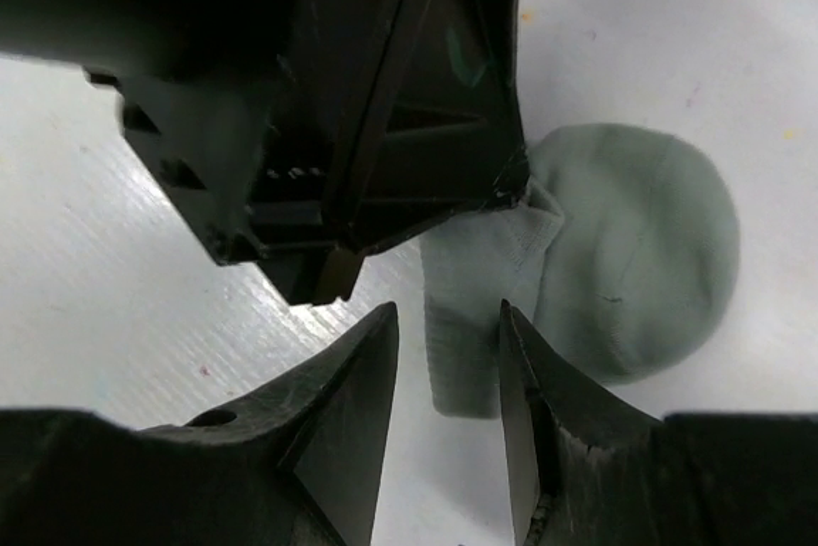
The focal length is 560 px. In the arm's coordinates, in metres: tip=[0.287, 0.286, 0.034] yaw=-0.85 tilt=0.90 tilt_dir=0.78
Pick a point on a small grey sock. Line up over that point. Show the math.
Small grey sock: pixel (480, 256)
Going straight down, the gripper lands at: (456, 311)
Error right in the image ~ 0.008 m
Error up in the image ~ 0.017 m
Image right, in the arm's axes = (cos(yaw), sin(yaw)) = (cos(-0.85), sin(-0.85)) = (0.660, -0.751)
Image up, in the arm's axes = (-sin(yaw), cos(yaw)) = (0.751, 0.660)
Move = error right * image right + error up * image up = 0.008 * (0.660, -0.751) + 0.017 * (0.751, 0.660) = (0.018, 0.005) m
Target = tip + move = (0.287, 0.286) + (0.018, 0.005) = (0.305, 0.291) m
Length of the move = sqrt(0.018**2 + 0.005**2) = 0.019 m
Lined up already (within 0.02 m)? 0.019 < 0.02, so yes
